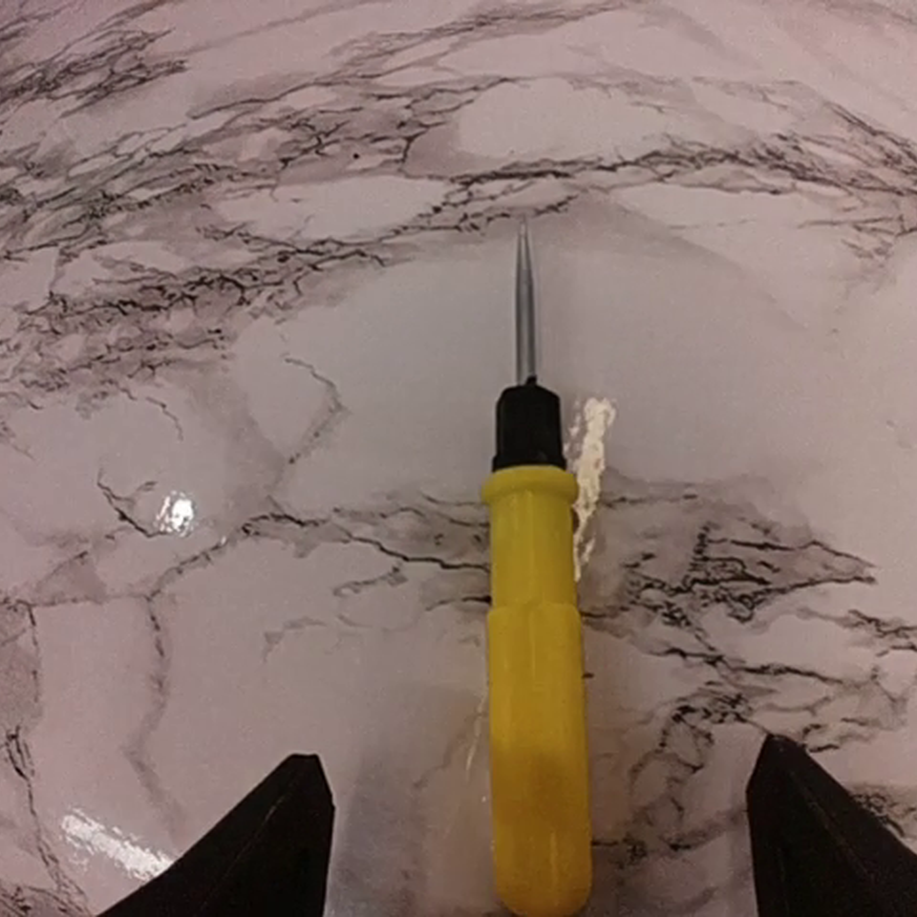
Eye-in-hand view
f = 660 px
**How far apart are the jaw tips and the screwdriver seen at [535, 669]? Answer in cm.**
1.9 cm

